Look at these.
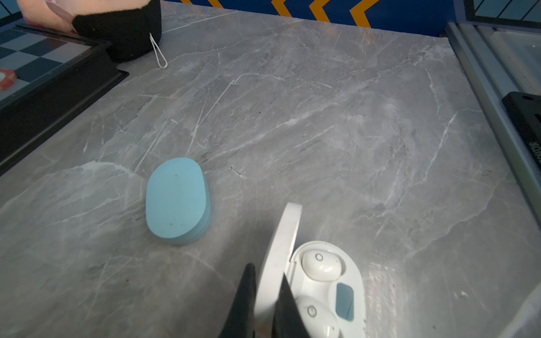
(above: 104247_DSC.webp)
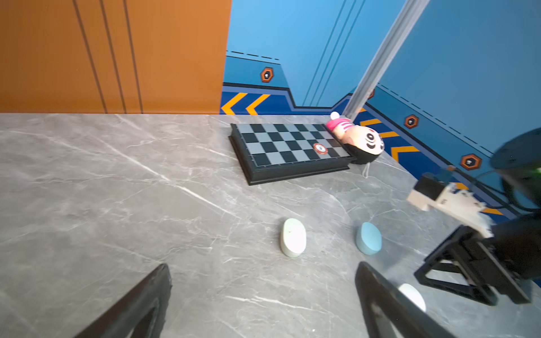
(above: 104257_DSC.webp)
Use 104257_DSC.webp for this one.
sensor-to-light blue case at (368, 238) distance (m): 0.357
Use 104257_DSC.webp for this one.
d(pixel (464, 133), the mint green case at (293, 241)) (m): 0.634
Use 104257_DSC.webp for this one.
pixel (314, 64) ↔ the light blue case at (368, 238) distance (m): 0.519
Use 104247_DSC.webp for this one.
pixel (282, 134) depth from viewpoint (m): 0.197
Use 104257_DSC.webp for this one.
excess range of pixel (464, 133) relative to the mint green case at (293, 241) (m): 0.251
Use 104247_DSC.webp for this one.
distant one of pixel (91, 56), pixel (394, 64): pixel (394, 64)
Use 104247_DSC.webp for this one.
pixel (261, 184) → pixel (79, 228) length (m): 0.142
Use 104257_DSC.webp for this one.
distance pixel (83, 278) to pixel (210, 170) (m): 0.232
